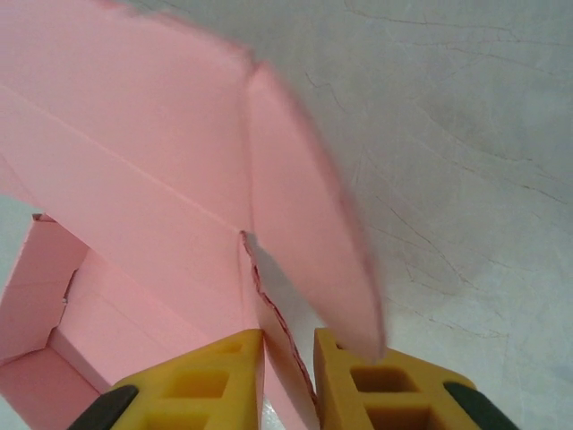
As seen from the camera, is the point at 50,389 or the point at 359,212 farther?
the point at 50,389

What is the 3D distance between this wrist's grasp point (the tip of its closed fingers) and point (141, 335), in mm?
159

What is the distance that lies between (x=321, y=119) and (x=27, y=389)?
0.252 meters

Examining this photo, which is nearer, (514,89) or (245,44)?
(514,89)

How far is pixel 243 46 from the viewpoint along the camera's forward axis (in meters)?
0.196

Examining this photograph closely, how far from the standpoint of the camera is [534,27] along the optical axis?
0.485 ft

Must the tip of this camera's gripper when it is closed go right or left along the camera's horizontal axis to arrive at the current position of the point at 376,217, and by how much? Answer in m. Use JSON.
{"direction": "right", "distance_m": 0.044}

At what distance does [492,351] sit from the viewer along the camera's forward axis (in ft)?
0.504

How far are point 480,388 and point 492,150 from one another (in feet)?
0.347

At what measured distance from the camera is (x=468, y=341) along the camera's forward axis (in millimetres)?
157

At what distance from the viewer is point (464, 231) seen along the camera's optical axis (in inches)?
6.21

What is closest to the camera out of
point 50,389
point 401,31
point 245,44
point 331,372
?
point 331,372

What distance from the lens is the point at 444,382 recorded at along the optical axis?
0.063m

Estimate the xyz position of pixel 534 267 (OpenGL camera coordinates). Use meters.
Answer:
(0.107, -0.022, -0.148)

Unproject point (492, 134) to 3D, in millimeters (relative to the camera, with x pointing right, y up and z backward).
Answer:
(93, 36, -154)

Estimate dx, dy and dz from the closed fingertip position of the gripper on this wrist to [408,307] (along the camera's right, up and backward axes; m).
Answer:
(0.058, -0.008, -0.073)

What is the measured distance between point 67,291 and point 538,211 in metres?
0.279

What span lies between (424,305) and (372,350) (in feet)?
0.339

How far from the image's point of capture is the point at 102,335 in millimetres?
230

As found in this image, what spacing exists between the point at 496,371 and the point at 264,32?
202 millimetres

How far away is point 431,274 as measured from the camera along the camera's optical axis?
0.163m

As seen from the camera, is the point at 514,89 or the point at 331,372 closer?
the point at 331,372

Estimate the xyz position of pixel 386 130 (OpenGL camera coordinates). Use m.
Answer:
(0.050, 0.041, -0.170)

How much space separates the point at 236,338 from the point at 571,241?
0.144m

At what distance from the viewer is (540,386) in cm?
14.8

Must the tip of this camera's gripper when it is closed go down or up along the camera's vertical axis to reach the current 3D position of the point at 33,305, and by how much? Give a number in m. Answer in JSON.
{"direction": "down", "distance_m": 0.021}

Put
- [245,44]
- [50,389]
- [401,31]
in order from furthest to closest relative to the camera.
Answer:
[50,389] → [245,44] → [401,31]
